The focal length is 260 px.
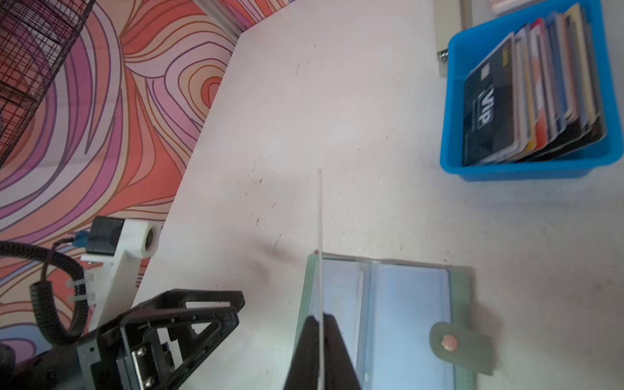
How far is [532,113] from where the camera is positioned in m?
0.17

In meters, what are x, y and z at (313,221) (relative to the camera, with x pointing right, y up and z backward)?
(0.001, -0.030, -0.312)

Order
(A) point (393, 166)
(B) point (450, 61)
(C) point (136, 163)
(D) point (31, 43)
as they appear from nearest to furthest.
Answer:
(B) point (450, 61) → (A) point (393, 166) → (D) point (31, 43) → (C) point (136, 163)

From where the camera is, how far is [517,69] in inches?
6.98

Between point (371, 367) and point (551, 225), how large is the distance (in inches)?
6.58

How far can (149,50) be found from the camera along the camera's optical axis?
1.938 ft

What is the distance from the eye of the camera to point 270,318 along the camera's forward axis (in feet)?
1.00

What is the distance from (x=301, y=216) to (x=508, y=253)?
0.21 m

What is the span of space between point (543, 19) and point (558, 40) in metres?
0.03

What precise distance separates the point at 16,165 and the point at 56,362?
45.4cm

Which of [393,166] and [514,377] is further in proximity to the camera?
[393,166]

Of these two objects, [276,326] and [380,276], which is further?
[276,326]

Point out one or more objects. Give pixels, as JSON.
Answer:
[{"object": "single card", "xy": [320, 213]}]

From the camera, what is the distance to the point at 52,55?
45.3cm

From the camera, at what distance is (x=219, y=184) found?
0.49 metres

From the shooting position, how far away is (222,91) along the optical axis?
63.9 cm

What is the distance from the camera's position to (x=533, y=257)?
0.580 feet

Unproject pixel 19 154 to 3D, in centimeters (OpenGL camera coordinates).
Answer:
(-52.3, 6.9, -46.1)
